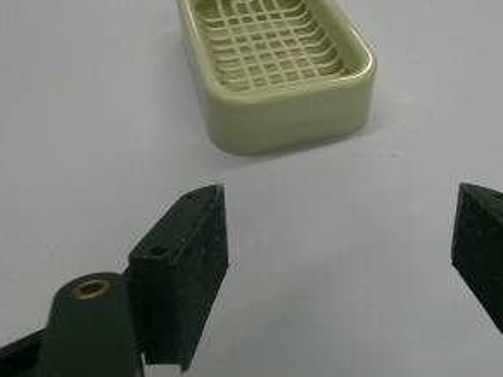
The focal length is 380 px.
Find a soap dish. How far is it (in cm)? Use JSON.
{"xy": [282, 63], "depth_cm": 20.5}
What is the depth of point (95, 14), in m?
0.249
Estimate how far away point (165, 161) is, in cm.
18.0
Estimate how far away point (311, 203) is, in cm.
17.1
